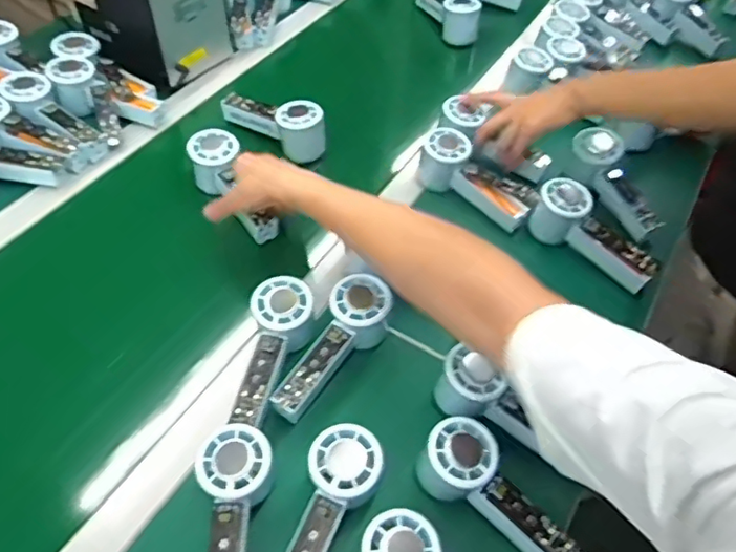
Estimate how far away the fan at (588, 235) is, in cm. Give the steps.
Edge pixels: (537, 199), (658, 266)
Real span ≈ 15.5 cm
Span in the image = √((658 − 537)² + (266 − 199)²) = 138 px
Focal length ≈ 600 px
Depth = focal length × real span ÷ span in the image = 600 × 15.5 ÷ 138 = 67.4 cm
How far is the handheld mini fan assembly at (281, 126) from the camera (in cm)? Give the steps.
Edge pixels: (223, 116), (325, 127)
Real span ≈ 13.3 cm
Span in the image = √((325 − 223)² + (127 − 116)²) = 103 px
Depth = focal length × real span ÷ span in the image = 600 × 13.3 ÷ 103 = 77.5 cm
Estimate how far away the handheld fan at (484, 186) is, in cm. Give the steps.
Edge pixels: (421, 148), (532, 207)
Real span ≈ 15.1 cm
Span in the image = √((532 − 421)² + (207 − 148)²) = 126 px
Depth = focal length × real span ÷ span in the image = 600 × 15.1 ÷ 126 = 71.9 cm
